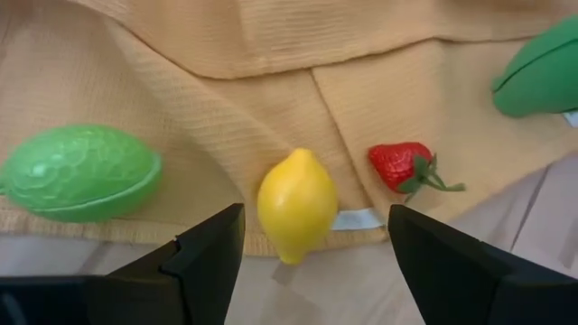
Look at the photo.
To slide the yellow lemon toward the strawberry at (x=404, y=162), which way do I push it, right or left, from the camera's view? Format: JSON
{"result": "right"}

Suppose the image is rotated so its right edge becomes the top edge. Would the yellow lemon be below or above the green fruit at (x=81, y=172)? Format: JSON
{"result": "above"}

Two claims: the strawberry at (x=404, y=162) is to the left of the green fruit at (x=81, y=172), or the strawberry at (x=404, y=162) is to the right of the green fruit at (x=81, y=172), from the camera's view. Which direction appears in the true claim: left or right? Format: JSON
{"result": "right"}

